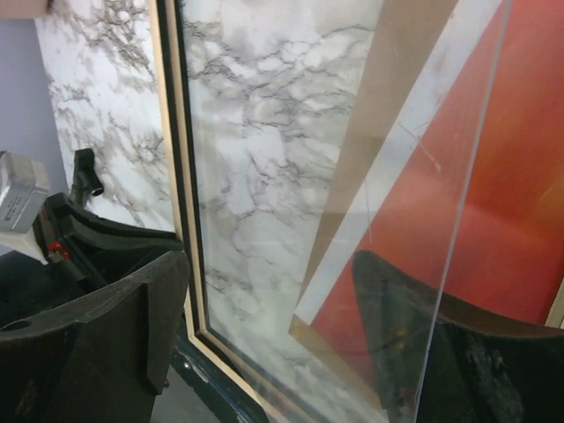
Say the depth of the spot at (118, 15). (in m) Number only.

0.364

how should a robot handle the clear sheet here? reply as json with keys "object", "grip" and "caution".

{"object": "clear sheet", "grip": "hold it gently by the edges", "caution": "move slowly and avoid bending it, squeezing hard or scraping its surface, since it could crack or scratch"}

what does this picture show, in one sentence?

a close-up from a gripper camera of a transparent sheet, a reddish-orange flat piece and thin wood-and-black strips on a white marble-look surface.

What's the z-distance of the frame rail near (169, 132) from the camera? (in m) Number only.

0.329

What is the distance between the camera and the spot at (458, 375)? (in m) Number only.

0.062

What distance is the spot at (246, 115) from the camera at? (in m) Number only.

0.273

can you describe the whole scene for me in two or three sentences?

a clear, see-through sheet lies over a white marble-patterned surface, with a flat reddish-orange piece with white and tan bands on the right. thin strips with light wood-coloured and black edges run along the left and bottom. dark gripper fingers reach in from the lower part of the view, and there's a black device at the left edge.

